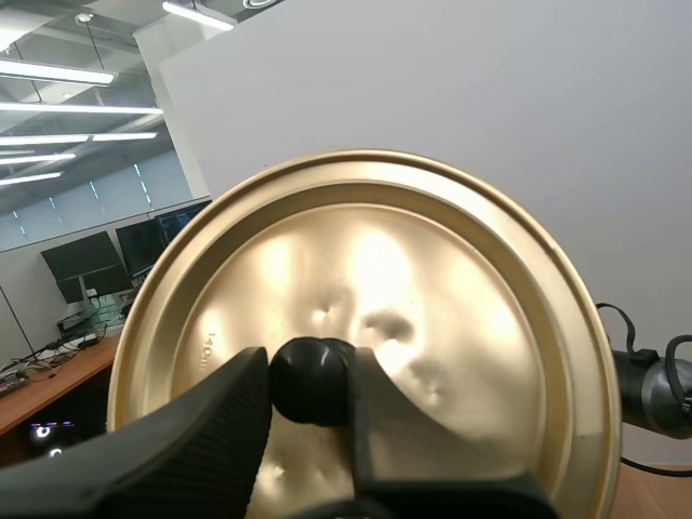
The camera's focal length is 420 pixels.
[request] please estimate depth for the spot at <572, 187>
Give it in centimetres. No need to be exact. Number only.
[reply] 54
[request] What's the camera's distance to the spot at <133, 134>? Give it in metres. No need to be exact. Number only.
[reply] 4.22
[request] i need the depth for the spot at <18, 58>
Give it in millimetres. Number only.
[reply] 3510
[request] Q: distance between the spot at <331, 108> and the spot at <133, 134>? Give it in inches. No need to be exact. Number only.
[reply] 172
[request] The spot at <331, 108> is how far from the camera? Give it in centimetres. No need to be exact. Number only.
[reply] 60
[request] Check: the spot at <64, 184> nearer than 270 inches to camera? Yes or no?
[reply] yes
